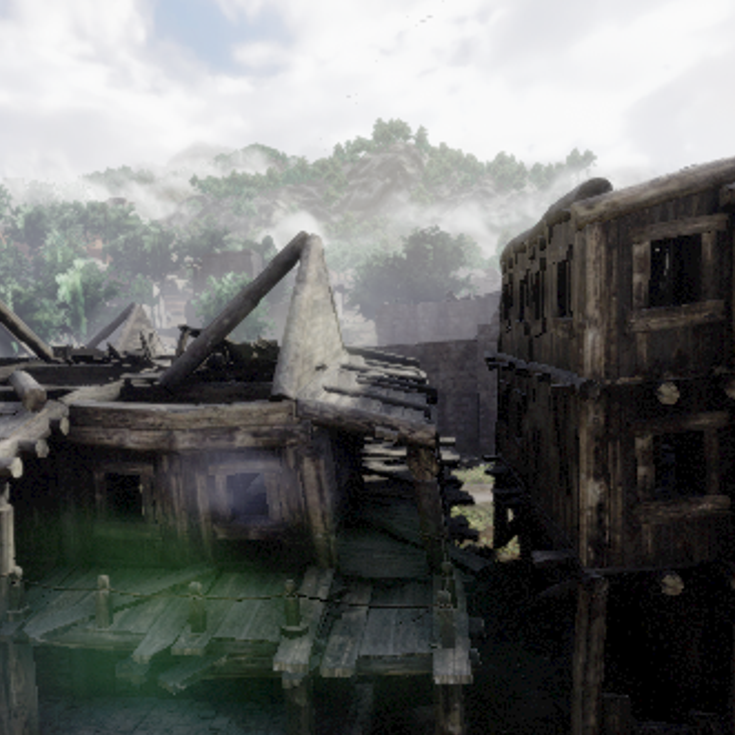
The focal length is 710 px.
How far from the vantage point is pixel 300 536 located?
12.6m

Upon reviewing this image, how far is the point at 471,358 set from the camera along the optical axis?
33467 millimetres

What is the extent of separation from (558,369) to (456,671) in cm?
550

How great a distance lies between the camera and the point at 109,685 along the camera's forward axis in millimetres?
13044

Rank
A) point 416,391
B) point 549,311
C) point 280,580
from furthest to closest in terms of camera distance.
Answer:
1. point 416,391
2. point 549,311
3. point 280,580

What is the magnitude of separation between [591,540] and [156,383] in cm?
952

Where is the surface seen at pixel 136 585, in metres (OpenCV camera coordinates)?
(-4.11, 3.88, 12.05)

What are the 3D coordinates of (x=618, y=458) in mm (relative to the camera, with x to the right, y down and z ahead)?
(3689, 1400, 11118)

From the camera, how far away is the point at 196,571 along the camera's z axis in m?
12.2

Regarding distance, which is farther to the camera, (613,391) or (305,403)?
(305,403)

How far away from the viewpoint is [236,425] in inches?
491

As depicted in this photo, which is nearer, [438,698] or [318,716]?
[438,698]

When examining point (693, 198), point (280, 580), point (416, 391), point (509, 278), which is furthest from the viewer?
point (509, 278)

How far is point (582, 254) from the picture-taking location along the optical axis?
11.1 metres

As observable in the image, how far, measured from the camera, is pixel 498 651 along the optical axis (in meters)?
15.4

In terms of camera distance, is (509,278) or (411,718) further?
(509,278)

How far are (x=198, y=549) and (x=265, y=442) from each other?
2.42m

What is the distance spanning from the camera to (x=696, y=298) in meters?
11.1

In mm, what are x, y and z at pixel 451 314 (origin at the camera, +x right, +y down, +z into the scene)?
(5873, -3724, 53044)

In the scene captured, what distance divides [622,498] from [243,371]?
26.3 feet

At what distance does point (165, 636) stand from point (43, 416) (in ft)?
15.2

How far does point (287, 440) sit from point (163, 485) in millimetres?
2572

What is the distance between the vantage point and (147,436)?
41.2 feet
